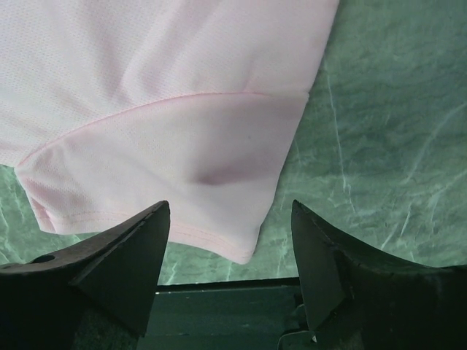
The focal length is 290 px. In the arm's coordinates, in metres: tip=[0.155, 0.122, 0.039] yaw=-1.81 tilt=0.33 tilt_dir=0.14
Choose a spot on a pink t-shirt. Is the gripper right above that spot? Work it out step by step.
Pink t-shirt: pixel (139, 103)
Where the gripper would land: (237, 175)
Gap right in the image ≈ -0.054 m
Gap up in the image ≈ 0.043 m
Image right, in the arm's axes = (cos(yaw), sin(yaw)) = (cos(-1.81), sin(-1.81)) = (-0.237, -0.972)
Image up, in the arm's axes = (-sin(yaw), cos(yaw)) = (0.972, -0.237)
Move = gap right × image right + gap up × image up = -0.054 × (-0.237, -0.972) + 0.043 × (0.972, -0.237) = (0.055, 0.042) m
Target = tip + move = (0.155, 0.122) + (0.055, 0.042) = (0.210, 0.164) m
Distance to move = √(0.055² + 0.042²) = 0.069 m
Lined up (within 0.02 m)? 0.069 ≥ 0.02, so no
